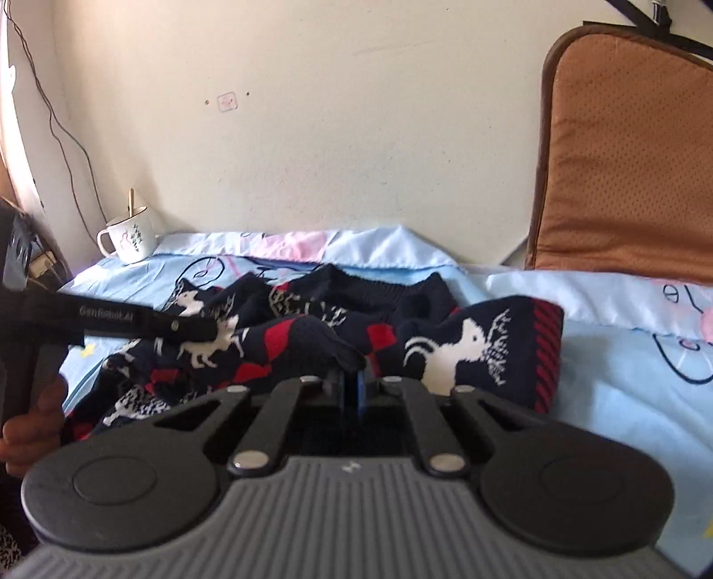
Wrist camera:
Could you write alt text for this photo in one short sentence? A gripper reaches toward a dark knitted garment with white animal patterns and red accents on a light blue sheet.
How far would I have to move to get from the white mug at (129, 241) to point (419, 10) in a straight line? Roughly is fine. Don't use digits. Fifty-five centimetres.
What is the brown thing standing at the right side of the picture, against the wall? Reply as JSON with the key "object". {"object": "brown padded panel with a dotted texture and dark edging"}
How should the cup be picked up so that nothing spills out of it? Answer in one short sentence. Grip it by its handle or sides and keep it upright, since something is sticking out of the top.
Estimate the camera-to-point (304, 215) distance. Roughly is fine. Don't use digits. Thirty-eight centimetres.
